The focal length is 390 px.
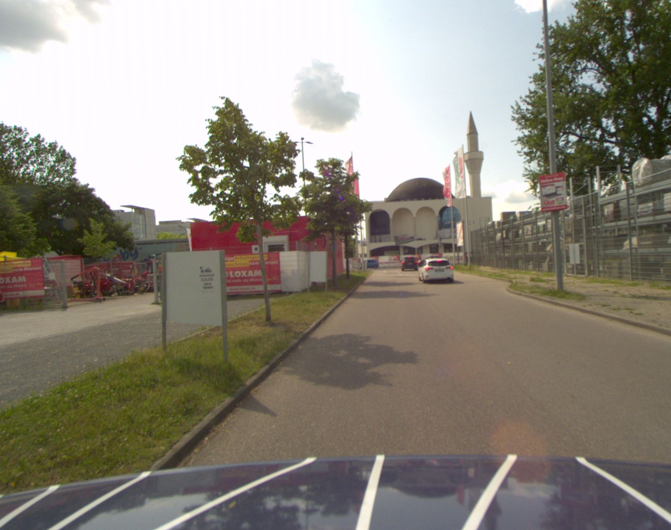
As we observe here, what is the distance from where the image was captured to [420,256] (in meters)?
63.2

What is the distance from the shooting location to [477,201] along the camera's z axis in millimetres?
68559

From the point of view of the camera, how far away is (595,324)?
801 centimetres

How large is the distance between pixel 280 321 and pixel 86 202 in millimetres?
43079

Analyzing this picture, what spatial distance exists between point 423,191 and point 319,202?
55963mm

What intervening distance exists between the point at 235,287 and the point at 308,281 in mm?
3377

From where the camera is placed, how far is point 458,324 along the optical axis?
9057 millimetres

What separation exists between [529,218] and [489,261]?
38.7 feet

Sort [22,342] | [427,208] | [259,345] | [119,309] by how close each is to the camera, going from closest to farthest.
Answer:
[259,345]
[22,342]
[119,309]
[427,208]

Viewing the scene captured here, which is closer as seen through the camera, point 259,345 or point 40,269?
point 259,345

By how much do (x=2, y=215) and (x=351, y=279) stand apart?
19126 millimetres

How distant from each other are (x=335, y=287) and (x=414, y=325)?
35.6ft

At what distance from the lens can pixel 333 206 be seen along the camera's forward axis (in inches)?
770

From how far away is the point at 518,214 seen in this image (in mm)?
29469

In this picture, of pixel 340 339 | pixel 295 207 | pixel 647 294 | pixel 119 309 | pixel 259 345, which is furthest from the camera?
pixel 119 309

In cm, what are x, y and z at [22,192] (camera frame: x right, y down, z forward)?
(-3213, -764, 4503)

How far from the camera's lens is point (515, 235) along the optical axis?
99.7 ft

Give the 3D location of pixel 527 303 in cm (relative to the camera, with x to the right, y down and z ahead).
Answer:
(628, 126, 1194)

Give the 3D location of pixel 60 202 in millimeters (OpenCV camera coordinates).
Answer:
(-27993, -6524, 44220)

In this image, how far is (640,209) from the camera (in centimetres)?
1474

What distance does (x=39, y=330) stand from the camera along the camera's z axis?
1292cm

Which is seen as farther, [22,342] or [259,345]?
[22,342]

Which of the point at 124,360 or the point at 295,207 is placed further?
the point at 295,207
